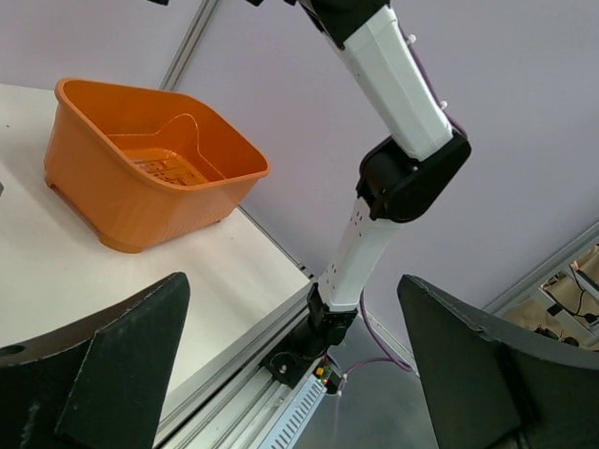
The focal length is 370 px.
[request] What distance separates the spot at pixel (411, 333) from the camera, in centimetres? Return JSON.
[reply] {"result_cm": 13.1}
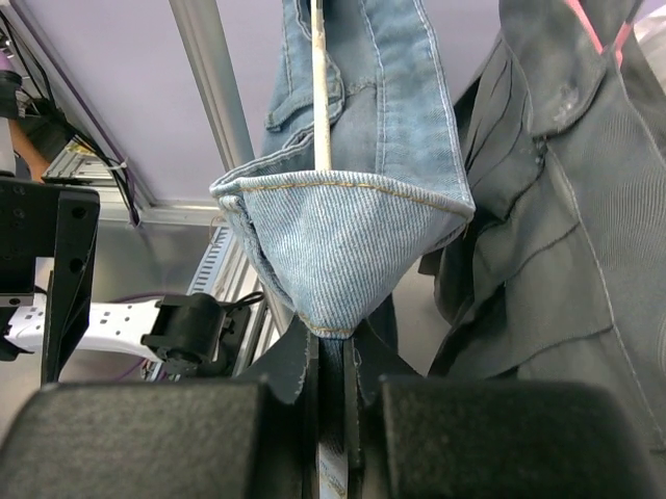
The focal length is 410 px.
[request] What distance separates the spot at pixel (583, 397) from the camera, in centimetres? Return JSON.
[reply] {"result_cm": 3.4}
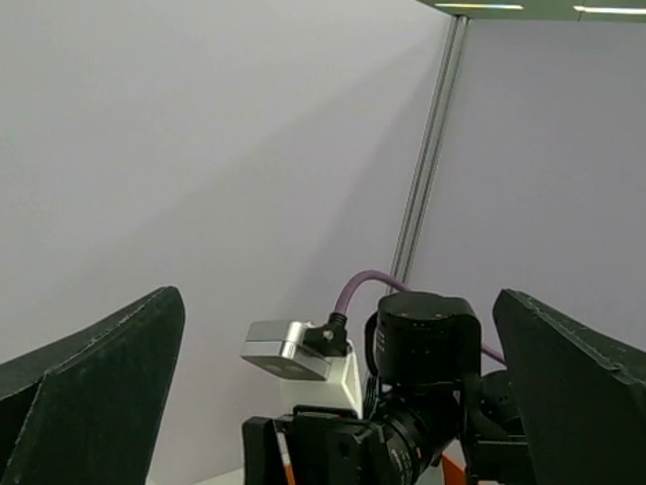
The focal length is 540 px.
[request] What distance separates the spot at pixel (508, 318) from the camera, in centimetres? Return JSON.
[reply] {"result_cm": 14.1}
